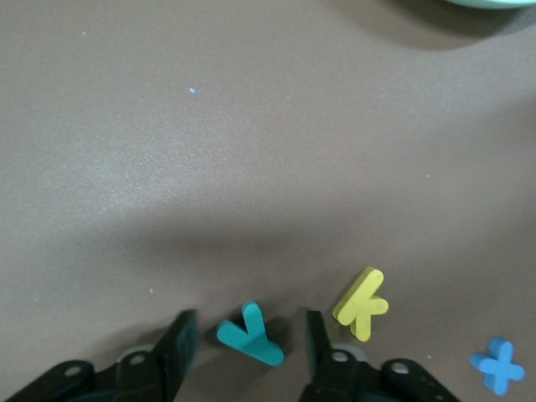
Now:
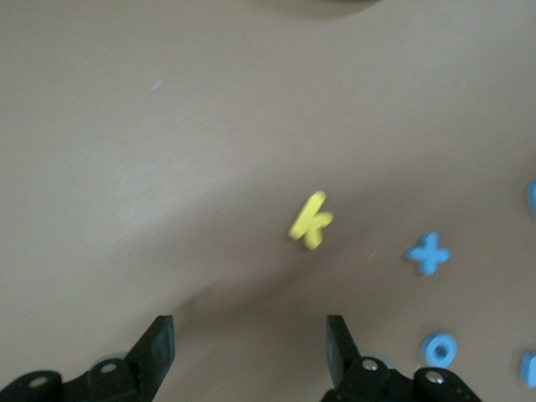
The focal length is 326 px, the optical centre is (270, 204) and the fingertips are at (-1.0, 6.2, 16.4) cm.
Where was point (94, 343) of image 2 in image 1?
out of view
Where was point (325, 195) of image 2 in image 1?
[383, 277]
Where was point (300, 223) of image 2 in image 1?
[349, 304]
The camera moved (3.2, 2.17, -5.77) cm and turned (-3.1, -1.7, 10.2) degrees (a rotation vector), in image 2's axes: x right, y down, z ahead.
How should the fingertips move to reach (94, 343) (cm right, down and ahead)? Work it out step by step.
In image 1: out of view, so can't triangulate
Depth by eye ≈ 20.6 cm
Right of the camera ≈ -11.3 cm
Down from the camera ≈ 8.9 cm
From the fingertips = (right, down, depth) - fingertips = (-11.3, 8.9, 20.6) - (-1.0, 6.2, 16.4) = (-10.3, 2.7, 4.2) cm
Would the fingertips close on that exact spot? no
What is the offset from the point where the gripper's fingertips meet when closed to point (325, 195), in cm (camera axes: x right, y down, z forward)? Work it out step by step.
In image 1: (383, 277)
Lens distortion: small
Without the rotation = (383, 277) rotated by (3.1, 1.7, -10.2) degrees = (403, 238)
Parallax in x = 403 - 325 = 78 px
Pixels from centre = 403 - 270 = 133 px
Depth = (focal length × move right - pixels from centre × move ahead) / parallax = (326 × 3.2 - 133 × (-5.77)) / 78 = (1043.2 - (-767.41)) / 78 = 1810.61 / 78 = 23.2 cm
Right of the camera = (x - centre x) × depth / focal length = (325 - 270) × 23.2 / 326 = 3.9 cm
Down from the camera = (y - centre y) × depth / focal length = (195 - 204) × 23.2 / 326 = -0.6 cm
From the fingertips = (right, down, depth) - fingertips = (3.9, -0.6, 23.2) - (-1.0, 6.2, 16.4) = (4.9, -6.8, 6.8) cm
Would the fingertips close on that exact spot? no
